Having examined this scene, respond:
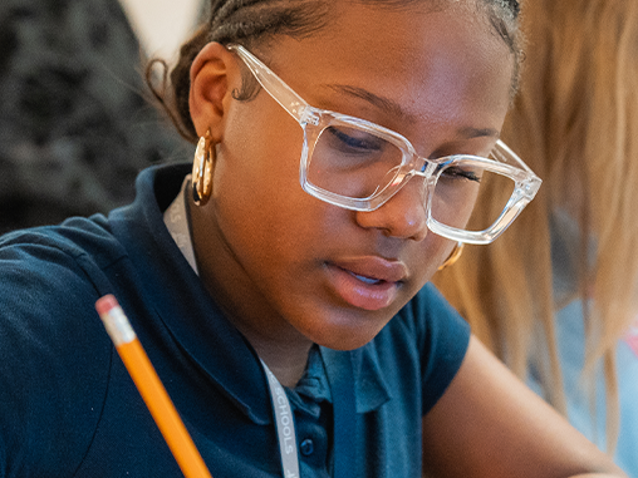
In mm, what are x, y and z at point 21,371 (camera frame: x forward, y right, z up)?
(996, -183, -82)

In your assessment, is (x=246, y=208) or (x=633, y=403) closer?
(x=246, y=208)

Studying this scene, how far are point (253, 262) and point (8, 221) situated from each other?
1057mm

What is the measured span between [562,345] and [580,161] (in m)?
0.20

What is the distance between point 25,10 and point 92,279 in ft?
3.74

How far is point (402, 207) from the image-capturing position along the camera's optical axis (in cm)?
103

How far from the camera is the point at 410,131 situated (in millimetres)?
1027

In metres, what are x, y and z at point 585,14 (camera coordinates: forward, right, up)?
(1.75, 0.29, 0.24)

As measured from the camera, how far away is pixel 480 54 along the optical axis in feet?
3.50

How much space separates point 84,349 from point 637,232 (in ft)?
2.66

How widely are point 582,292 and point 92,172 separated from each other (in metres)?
0.72

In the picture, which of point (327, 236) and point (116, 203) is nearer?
point (327, 236)

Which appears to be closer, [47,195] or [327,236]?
[327,236]

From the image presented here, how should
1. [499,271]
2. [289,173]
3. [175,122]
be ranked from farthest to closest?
[499,271] → [175,122] → [289,173]

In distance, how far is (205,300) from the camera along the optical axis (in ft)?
3.76

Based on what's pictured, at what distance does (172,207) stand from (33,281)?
19cm

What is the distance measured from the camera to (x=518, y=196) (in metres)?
1.16

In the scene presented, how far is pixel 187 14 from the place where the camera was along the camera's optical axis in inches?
237

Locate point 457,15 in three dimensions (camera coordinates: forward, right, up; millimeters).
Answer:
(1068, 92, 147)

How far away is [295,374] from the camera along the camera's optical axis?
121 cm

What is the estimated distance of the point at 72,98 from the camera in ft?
7.09

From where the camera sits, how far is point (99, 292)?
3.59ft

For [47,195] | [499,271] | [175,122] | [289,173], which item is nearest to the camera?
[289,173]
